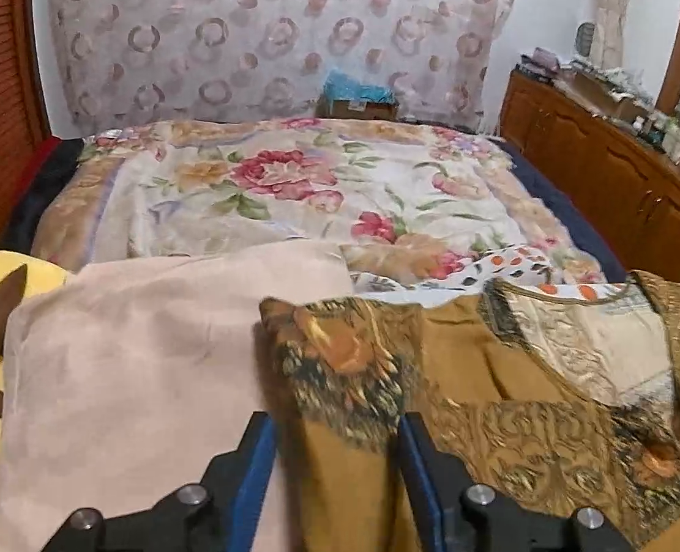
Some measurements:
### Which object, the spot at (56, 142) or the spot at (363, 112), has more distance to the camera? Answer in a sentence.
As for the spot at (56, 142) and the spot at (363, 112), the farther away is the spot at (363, 112).

### Depth reading at the spot at (463, 203)? Answer in a sentence.
The range from the camera to the spot at (463, 203) is 0.902 meters.

### Depth of the spot at (245, 443) from the viewer? Tell me briefly.
The depth of the spot at (245, 443) is 0.091 meters.

